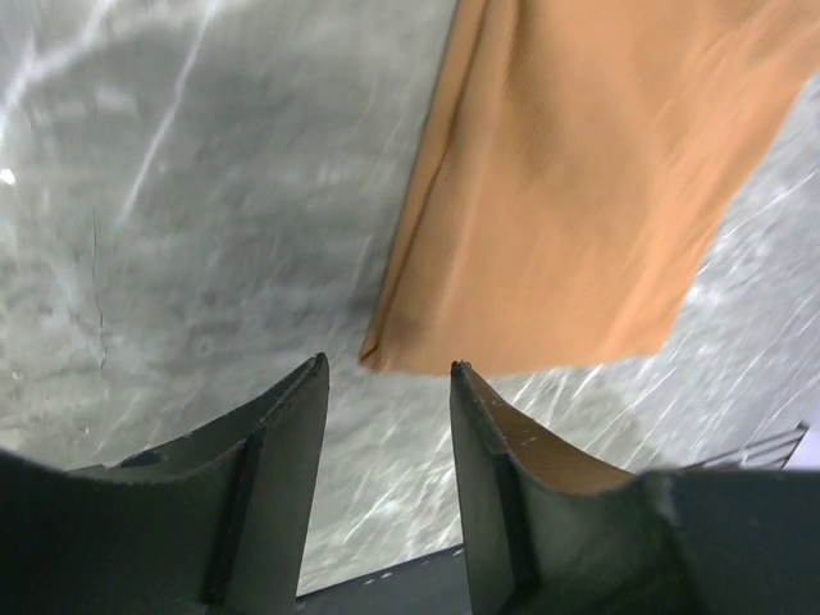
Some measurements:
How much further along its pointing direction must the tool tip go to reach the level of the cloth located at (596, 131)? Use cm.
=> Estimated 9.2cm.
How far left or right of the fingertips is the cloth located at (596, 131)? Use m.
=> My estimate is 0.076m right.
